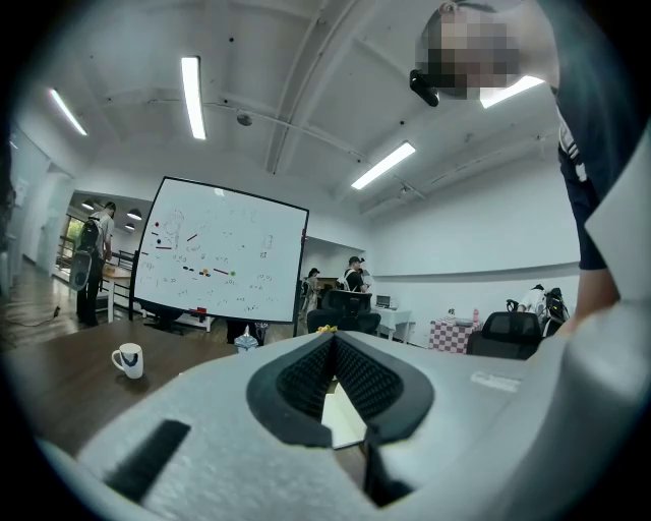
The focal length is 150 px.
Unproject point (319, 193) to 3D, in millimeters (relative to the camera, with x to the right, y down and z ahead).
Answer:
(-217, -1562, 3526)

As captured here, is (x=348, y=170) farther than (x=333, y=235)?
No

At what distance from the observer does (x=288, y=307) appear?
3.501 ft

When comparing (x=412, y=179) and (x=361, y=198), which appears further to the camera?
(x=361, y=198)

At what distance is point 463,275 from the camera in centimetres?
201.2

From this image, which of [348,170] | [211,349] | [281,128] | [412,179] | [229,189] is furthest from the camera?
[348,170]

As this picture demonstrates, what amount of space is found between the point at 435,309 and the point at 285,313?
101.69 inches

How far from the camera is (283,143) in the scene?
2.261m

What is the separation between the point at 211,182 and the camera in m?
2.418

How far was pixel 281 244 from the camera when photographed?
3.588 ft

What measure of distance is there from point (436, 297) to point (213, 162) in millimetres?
5082

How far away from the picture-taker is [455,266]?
2130 millimetres

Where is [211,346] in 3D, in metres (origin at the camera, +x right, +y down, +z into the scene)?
(-0.593, 0.444, 0.599)

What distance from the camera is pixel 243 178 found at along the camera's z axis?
8.970 feet

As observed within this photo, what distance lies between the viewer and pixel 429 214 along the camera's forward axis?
2.640 m

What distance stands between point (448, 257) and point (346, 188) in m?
2.424

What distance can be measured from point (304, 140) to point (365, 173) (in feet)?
4.117

